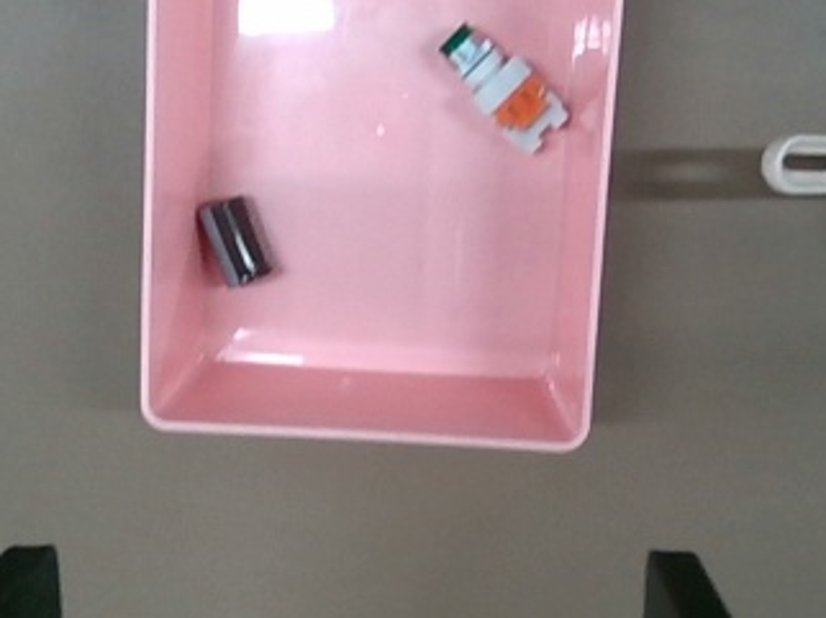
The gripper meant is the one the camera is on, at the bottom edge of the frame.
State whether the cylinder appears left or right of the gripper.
left
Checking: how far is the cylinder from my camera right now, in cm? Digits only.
59.1
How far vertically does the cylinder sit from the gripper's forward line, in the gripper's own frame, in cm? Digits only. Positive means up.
2.1
